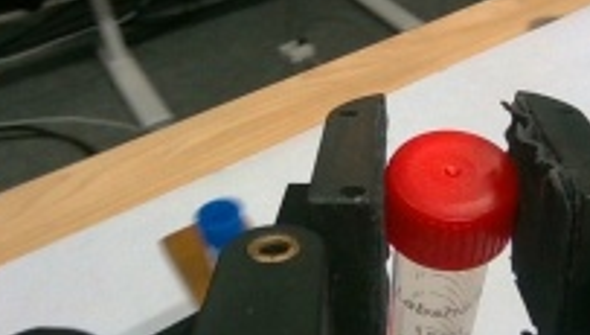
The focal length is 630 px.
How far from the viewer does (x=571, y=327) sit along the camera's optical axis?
3.00 inches

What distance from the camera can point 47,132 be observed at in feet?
5.292

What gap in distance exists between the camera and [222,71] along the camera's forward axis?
1.713 metres

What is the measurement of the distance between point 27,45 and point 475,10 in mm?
1607

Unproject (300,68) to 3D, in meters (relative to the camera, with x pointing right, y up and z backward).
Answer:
(0.020, 0.261, -1.670)

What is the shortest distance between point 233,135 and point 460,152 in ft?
1.345

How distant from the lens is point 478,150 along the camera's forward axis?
9.7 cm

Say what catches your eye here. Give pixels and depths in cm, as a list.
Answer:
- white test tube (449, 202): 9.0 cm
- blue-capped tube (222, 219): 22.8 cm

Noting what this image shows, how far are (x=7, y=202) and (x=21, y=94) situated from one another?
1375mm

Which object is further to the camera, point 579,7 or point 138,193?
point 579,7

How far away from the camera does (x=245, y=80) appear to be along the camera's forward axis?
5.464 feet

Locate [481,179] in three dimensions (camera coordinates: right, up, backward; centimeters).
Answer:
(2.8, -0.2, -9.2)

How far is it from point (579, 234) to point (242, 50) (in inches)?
68.94

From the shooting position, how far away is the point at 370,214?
0.076 m

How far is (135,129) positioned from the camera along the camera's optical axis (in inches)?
61.66

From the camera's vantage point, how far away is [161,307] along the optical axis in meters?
0.358

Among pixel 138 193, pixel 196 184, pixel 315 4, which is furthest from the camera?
pixel 315 4
